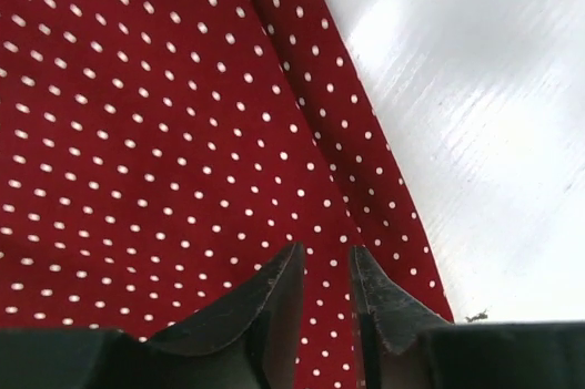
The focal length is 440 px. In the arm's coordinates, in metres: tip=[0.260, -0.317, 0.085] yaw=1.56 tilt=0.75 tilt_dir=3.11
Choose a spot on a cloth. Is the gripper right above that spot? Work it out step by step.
Cloth: pixel (181, 128)
Spot straight below the gripper: (327, 221)
Gap right in the image ≈ -0.066 m
Gap up in the image ≈ 0.045 m
Image right, in the arm's axes = (cos(yaw), sin(yaw)) = (cos(1.56), sin(1.56)) = (0.011, 1.000)
Image up, in the arm's axes = (-sin(yaw), cos(yaw)) = (-1.000, 0.011)
Move = gap right × image right + gap up × image up = -0.066 × (0.011, 1.000) + 0.045 × (-1.000, 0.011) = (-0.046, -0.066) m
New position = tip + move = (0.260, -0.317) + (-0.046, -0.066) = (0.214, -0.383) m
Distance to move = √((-0.046)² + (-0.066)²) = 0.080 m
Lined up (within 0.02 m)? 0.080 ≥ 0.02, so no
